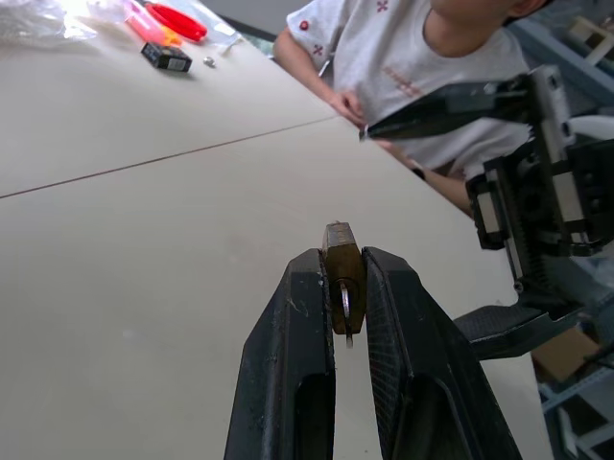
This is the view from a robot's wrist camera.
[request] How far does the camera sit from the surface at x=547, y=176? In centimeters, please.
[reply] 16.0 centimeters
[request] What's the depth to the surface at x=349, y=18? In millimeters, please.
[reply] 768 millimeters
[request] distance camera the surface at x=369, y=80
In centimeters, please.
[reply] 76.8 centimeters
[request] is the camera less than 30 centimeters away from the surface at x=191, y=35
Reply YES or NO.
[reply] NO
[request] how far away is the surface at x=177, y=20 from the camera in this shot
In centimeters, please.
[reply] 53.9 centimeters
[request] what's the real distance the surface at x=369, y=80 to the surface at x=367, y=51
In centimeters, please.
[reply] 5.8 centimeters
